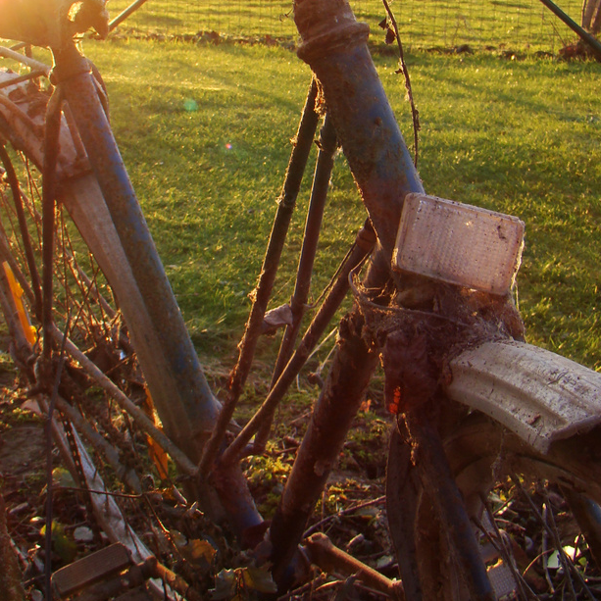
* **the seat tube seen at (148, 272) distance from lens:** 109.1 centimetres
* **depth to the bicycle wheel seen at (75, 270):** 140.2 centimetres
* **viewer distance to the spot at (432, 447):** 81.6 centimetres
* **lens-to-spot at (456, 247) distance:** 79.5 centimetres
* **viewer distance to the spot at (22, 451):** 165.3 centimetres
* **distance camera to the spot at (381, 147):** 83.7 centimetres
* **d(the seat tube seen at (148, 272), the bicycle wheel seen at (75, 270)):** 34.1 centimetres
